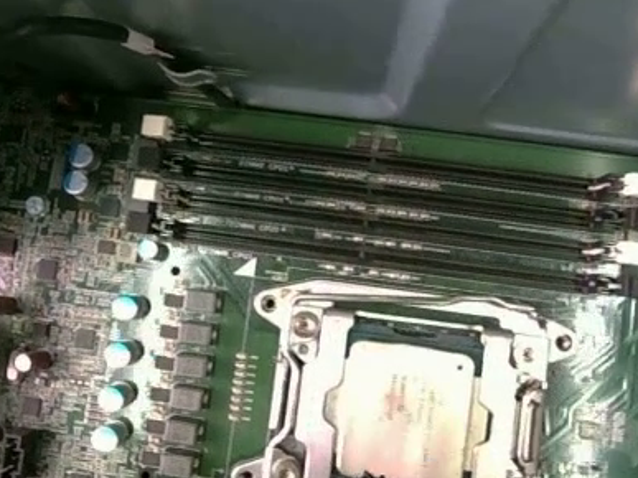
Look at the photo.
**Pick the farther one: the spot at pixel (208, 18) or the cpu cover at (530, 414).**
the cpu cover at (530, 414)

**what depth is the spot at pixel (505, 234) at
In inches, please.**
8.2 inches

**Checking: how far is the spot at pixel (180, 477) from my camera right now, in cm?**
20.2 centimetres

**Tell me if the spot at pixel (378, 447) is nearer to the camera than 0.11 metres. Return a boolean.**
false

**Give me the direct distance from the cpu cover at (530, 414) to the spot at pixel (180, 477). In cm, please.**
11.0 centimetres

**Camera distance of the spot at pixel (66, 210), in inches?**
8.5 inches

